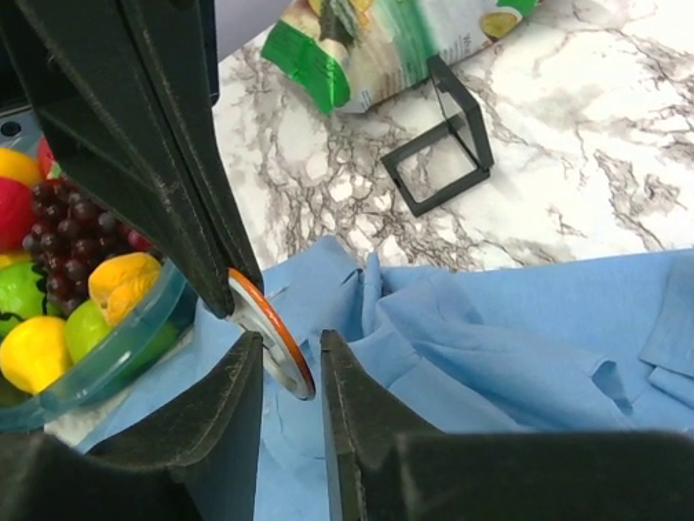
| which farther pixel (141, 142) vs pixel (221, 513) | pixel (141, 142) |
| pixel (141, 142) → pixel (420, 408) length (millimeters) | 199 |
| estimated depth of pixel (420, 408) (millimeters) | 274 |
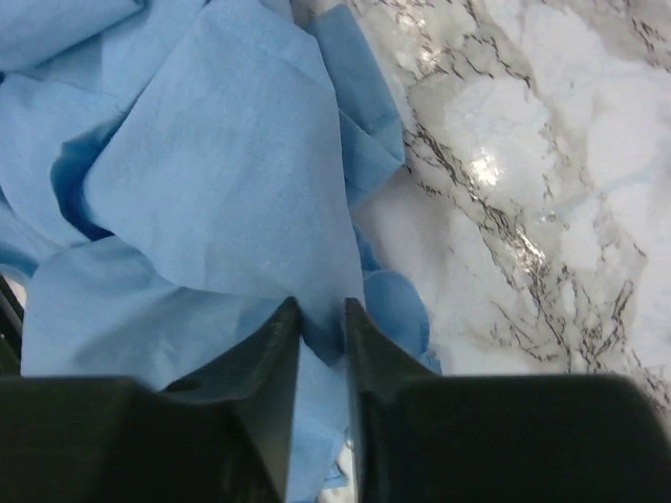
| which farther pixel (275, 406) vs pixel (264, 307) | pixel (264, 307) |
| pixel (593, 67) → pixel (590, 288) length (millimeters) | 102 |
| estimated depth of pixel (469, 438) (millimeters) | 31 |
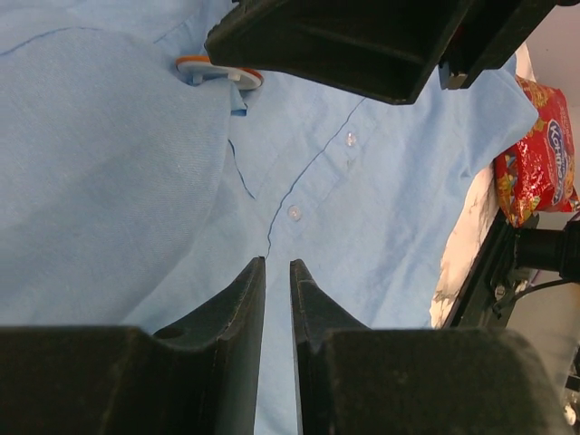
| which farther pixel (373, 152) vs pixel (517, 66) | pixel (517, 66) |
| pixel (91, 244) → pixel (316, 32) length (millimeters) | 127 |
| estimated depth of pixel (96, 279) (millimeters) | 158 |
